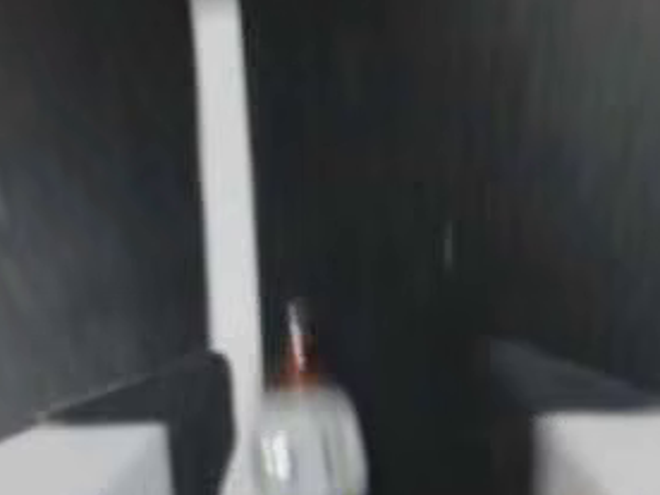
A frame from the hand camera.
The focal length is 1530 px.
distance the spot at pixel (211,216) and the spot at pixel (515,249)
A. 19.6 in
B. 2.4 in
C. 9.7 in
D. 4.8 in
B
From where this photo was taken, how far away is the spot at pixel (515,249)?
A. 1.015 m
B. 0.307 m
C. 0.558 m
B
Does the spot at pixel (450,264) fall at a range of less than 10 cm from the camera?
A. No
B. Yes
A
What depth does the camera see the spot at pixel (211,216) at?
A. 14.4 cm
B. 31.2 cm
B
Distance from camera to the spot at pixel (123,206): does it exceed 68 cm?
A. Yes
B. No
B
